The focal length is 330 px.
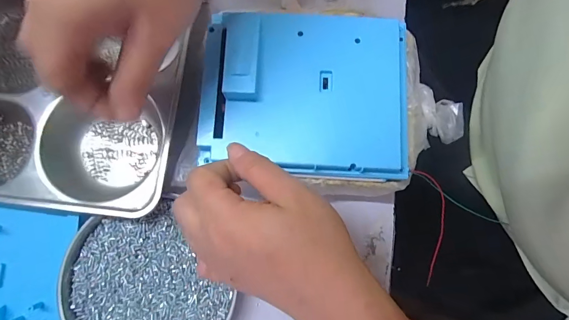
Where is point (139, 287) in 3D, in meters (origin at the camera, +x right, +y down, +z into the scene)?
(-0.119, 0.104, 0.272)

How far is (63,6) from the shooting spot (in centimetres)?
15.1

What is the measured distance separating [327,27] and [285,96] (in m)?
0.065

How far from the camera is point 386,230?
0.291m

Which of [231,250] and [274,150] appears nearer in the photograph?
[231,250]

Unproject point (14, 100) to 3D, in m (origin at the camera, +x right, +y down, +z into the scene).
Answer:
(-0.224, -0.049, 0.277)

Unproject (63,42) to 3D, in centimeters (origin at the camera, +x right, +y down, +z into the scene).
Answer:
(-10.5, -5.6, 15.9)

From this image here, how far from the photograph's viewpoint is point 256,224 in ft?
0.588

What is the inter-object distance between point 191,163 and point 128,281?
11.0 cm

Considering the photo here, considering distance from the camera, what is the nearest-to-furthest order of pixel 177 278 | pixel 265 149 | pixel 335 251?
pixel 335 251 → pixel 265 149 → pixel 177 278

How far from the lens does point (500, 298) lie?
1.186 feet

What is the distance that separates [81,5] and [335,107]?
0.547ft

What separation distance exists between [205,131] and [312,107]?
81mm

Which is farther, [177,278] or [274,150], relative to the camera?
[177,278]

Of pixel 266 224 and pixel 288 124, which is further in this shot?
pixel 288 124

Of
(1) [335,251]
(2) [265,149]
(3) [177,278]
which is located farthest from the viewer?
(3) [177,278]

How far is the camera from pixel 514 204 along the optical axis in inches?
8.69

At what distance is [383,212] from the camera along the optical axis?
0.964 feet

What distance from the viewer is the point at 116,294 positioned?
270 millimetres

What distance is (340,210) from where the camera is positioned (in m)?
0.296

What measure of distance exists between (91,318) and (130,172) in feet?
0.395

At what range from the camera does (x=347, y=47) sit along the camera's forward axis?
258mm

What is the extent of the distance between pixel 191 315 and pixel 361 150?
18.5 centimetres
